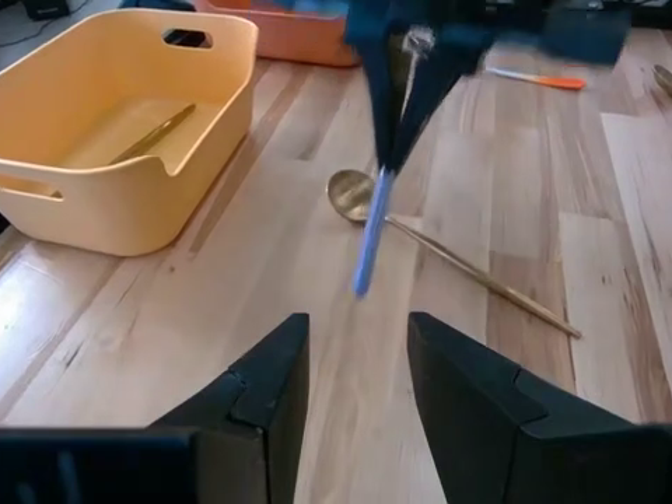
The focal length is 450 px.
Looking through the camera, the surface at <282, 252> is about 28.9 cm away.
The distance from the camera to the orange bin at <93, 126> is 36.7 cm.
Measured point to point, the gold utensil at <158, 132> and the orange bin at <93, 126> are 5.6 cm apart.
In this image, the depth of the surface at <342, 242> is roughly 29.5 cm.
As for the gold utensil at <158, 132> and the surface at <375, 296>, the farther away is the gold utensil at <158, 132>.
From the viewpoint, the surface at <664, 389> is farther than the surface at <172, 450> by approximately 19.3 cm.
From the surface at <562, 469> to the surface at <342, 242> it is 24.7 cm.
From where the picture was taken, the surface at <277, 352> is about 8.1 cm away.
